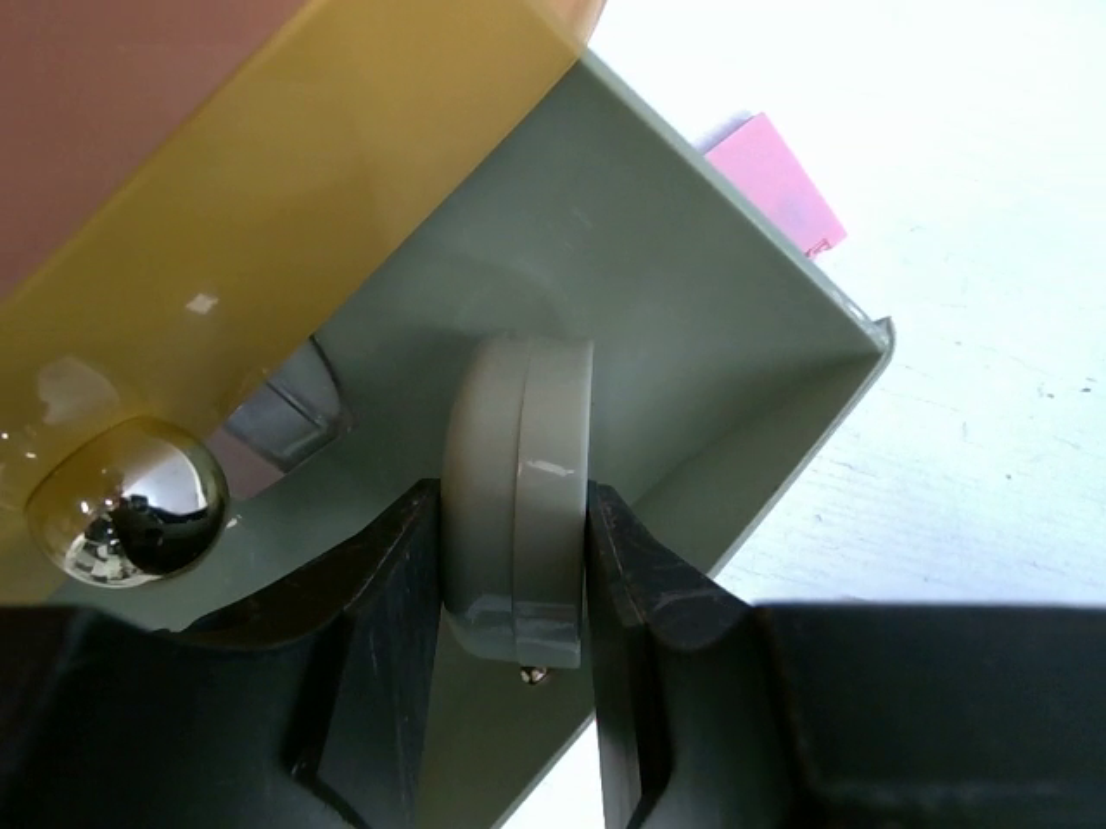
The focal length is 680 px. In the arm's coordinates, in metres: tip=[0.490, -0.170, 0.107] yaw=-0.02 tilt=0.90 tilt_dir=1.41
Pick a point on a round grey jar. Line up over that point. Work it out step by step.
Round grey jar: at (521, 468)
Spot straight below the gripper: (515, 497)
Offset right in the picture ≈ -0.002 m
Offset up in the picture ≈ 0.007 m
Picture right, in the arm's axes = (cos(yaw), sin(yaw)) = (cos(-0.02), sin(-0.02)) = (1.000, -0.020)
Picture up, in the arm's axes = (-sin(yaw), cos(yaw)) = (0.020, 1.000)
Move = offset right × picture right + offset up × picture up = -0.002 × (1.000, -0.020) + 0.007 × (0.020, 1.000) = (-0.002, 0.007) m
Goal = tip + move = (0.490, -0.170) + (-0.002, 0.007) = (0.488, -0.163) m
Length of the move = √((-0.002)² + 0.007²) = 0.007 m
Lined up already (within 0.02 m)? 0.007 < 0.02, so yes
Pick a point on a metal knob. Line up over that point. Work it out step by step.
Metal knob: at (130, 501)
Spot straight below the gripper: (515, 497)
Offset right in the picture ≈ -0.055 m
Offset up in the picture ≈ 0.007 m
Picture right, in the arm's axes = (cos(yaw), sin(yaw)) = (cos(-0.02), sin(-0.02)) = (1.000, -0.020)
Picture up, in the arm's axes = (-sin(yaw), cos(yaw)) = (0.020, 1.000)
Move = offset right × picture right + offset up × picture up = -0.055 × (1.000, -0.020) + 0.007 × (0.020, 1.000) = (-0.055, 0.008) m
Goal = tip + move = (0.490, -0.170) + (-0.055, 0.008) = (0.435, -0.162) m
Length of the move = √((-0.055)² + 0.008²) = 0.056 m
Lined up already (within 0.02 m)? 0.056 ≥ 0.02, so no
